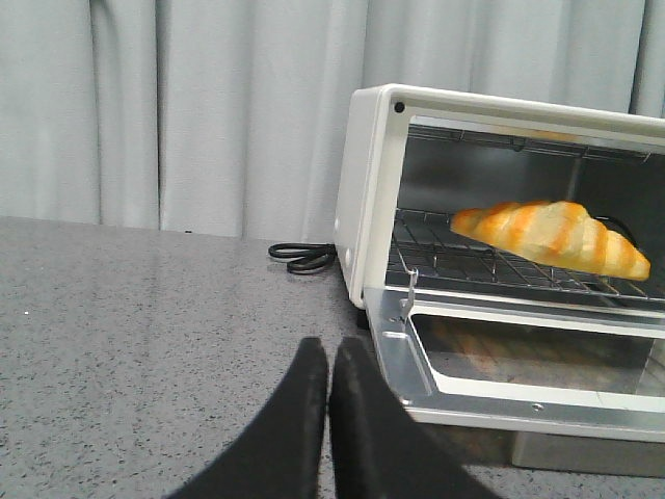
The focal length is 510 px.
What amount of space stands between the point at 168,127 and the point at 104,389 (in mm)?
397

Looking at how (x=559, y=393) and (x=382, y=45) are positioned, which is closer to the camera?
(x=559, y=393)

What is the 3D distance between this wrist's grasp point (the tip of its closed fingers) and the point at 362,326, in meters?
0.33

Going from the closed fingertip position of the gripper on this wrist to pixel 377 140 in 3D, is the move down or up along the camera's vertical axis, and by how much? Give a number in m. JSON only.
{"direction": "up", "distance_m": 0.099}

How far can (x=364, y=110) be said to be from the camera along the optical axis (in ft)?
1.50

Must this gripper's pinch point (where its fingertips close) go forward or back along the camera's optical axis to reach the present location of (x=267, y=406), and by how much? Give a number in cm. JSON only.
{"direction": "back", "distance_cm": 3.4}

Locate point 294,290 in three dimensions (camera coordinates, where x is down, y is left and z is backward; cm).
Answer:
(6.2, 3.9, -51.5)

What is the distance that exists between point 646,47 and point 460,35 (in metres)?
0.25

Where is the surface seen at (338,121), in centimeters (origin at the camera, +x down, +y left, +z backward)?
(-13.6, -0.6, -64.8)

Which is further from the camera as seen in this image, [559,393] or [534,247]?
[534,247]

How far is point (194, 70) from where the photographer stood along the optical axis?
0.62m

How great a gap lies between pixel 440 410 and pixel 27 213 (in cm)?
59.3

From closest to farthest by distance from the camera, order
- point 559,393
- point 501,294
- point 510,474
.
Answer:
point 510,474 → point 559,393 → point 501,294

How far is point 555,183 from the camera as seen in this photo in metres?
0.62

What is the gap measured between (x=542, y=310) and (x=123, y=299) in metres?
0.35

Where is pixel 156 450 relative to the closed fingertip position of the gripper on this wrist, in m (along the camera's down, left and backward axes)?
(0.082, 0.091, -0.152)

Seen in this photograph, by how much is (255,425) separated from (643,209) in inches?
21.07

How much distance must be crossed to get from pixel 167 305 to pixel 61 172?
1.003 ft

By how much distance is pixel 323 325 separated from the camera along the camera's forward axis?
0.44m

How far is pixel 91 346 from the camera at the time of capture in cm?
36.3

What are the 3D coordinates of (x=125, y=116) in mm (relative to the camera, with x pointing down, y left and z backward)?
(-137, 254, -631)

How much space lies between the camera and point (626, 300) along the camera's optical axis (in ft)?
1.54

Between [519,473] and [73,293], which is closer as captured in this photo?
[519,473]

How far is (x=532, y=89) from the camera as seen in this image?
0.67 meters

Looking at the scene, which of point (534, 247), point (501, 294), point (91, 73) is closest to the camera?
point (534, 247)

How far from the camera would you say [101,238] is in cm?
60.3

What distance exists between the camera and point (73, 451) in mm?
262
